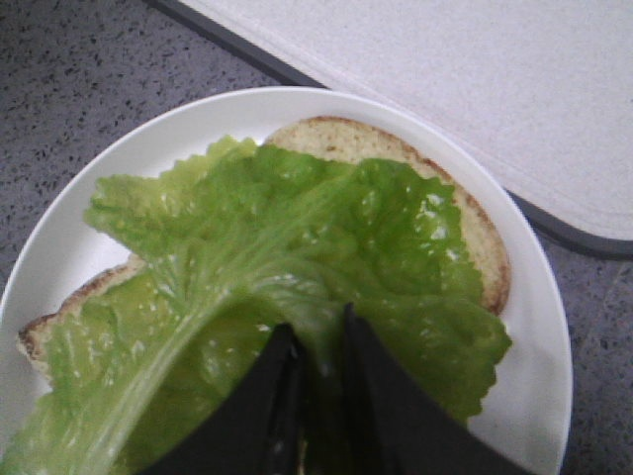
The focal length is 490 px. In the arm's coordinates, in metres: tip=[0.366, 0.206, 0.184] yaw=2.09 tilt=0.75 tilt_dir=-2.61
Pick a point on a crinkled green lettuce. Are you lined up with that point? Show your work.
Crinkled green lettuce: at (253, 237)
Going straight down, the gripper lands at: (326, 359)
Error right in the picture ≈ -0.018 m
Error up in the picture ≈ 0.032 m
Picture right, in the arm's axes = (cos(yaw), sin(yaw)) = (cos(2.09), sin(2.09)) = (-0.496, 0.868)
Picture up, in the arm's axes = (-sin(yaw), cos(yaw)) = (-0.868, -0.496)
Move = error right · picture right + error up · picture up = -0.018 · (-0.496, 0.868) + 0.032 · (-0.868, -0.496) = (-0.019, -0.031) m
Goal = tip + move = (0.366, 0.206) + (-0.019, -0.031) = (0.347, 0.175) m
Distance to move = √((-0.019)² + (-0.031)²) = 0.036 m
Lined up (within 0.02 m)? 0.036 ≥ 0.02, so no
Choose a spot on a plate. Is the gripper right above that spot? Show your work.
Plate: at (524, 420)
Going straight down, the gripper lands at: (326, 359)
Error right in the picture ≈ 0.062 m
Error up in the picture ≈ -0.013 m
Picture right, in the arm's axes = (cos(yaw), sin(yaw)) = (cos(2.09), sin(2.09)) = (-0.496, 0.868)
Picture up, in the arm's axes = (-sin(yaw), cos(yaw)) = (-0.868, -0.496)
Move = error right · picture right + error up · picture up = 0.062 · (-0.496, 0.868) + (-0.013) · (-0.868, -0.496) = (-0.019, 0.060) m
Goal = tip + move = (0.366, 0.206) + (-0.019, 0.060) = (0.347, 0.266) m
Distance to move = √((-0.019)² + 0.060²) = 0.063 m
Lined up (within 0.02 m)? 0.063 ≥ 0.02, so no
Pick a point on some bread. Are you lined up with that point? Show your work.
Bread: at (328, 138)
Going straight down, the gripper lands at: (326, 359)
Error right in the picture ≈ 0.002 m
Error up in the picture ≈ 0.084 m
Picture right, in the arm's axes = (cos(yaw), sin(yaw)) = (cos(2.09), sin(2.09)) = (-0.496, 0.868)
Picture up, in the arm's axes = (-sin(yaw), cos(yaw)) = (-0.868, -0.496)
Move = error right · picture right + error up · picture up = 0.002 · (-0.496, 0.868) + 0.084 · (-0.868, -0.496) = (-0.074, -0.040) m
Goal = tip + move = (0.366, 0.206) + (-0.074, -0.040) = (0.292, 0.166) m
Distance to move = √((-0.074)² + (-0.040)²) = 0.084 m
Lined up (within 0.02 m)? 0.084 ≥ 0.02, so no
